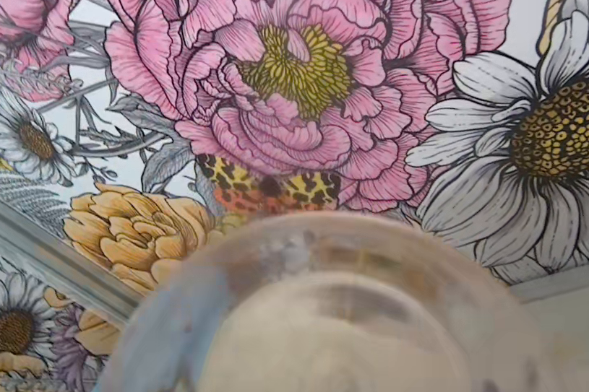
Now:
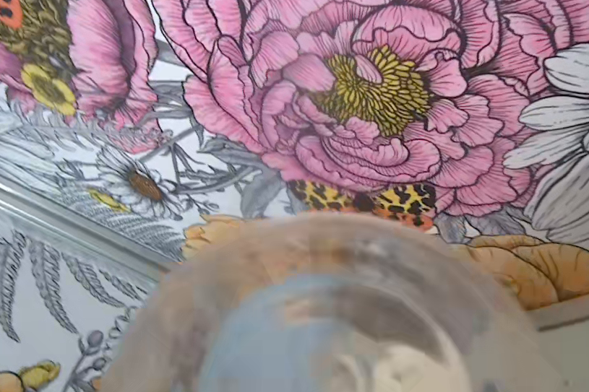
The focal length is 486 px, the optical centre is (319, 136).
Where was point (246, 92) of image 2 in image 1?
[173, 50]
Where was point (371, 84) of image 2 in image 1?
[299, 61]
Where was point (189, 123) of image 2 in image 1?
[104, 74]
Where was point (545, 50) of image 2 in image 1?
[456, 53]
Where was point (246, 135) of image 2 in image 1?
[164, 97]
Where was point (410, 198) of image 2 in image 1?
[316, 187]
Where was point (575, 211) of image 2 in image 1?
[460, 215]
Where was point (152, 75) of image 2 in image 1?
[74, 14]
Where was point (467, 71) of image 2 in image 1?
[387, 62]
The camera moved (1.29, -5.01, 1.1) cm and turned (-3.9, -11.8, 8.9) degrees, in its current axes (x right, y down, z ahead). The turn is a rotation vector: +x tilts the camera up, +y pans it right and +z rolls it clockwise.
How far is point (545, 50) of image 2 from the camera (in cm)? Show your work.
Match in image 1: (456, 53)
Lens distortion: small
Corrected for the turn = (456, 53) rotated by (3.9, 11.8, -8.9) degrees = (556, -21)
Shift in y = -21 - 50 = -71 px
Pixels from centre = -21 - 136 = -157 px
Depth = (focal length × move down - pixels from centre × move ahead) / shift = (486 × (-5.01) - (-157) × 1.1) / (-71) = (-2434.86 - (-172.7)) / (-71) = -2262.16 / (-71) = 31.9 cm
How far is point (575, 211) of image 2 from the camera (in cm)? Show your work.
Match in image 1: (460, 215)
Lens distortion: small
Corrected for the turn = (460, 215) rotated by (3.9, 11.8, -8.9) degrees = (584, 154)
Shift in y = 154 - 211 = -57 px
Pixels from centre = 154 - 136 = 18 px
Depth = (focal length × move down - pixels from centre × move ahead) / shift = (486 × (-5.01) - 18 × 1.1) / (-57) = (-2434.86 - 19.8) / (-57) = -2454.66 / (-57) = 43.1 cm
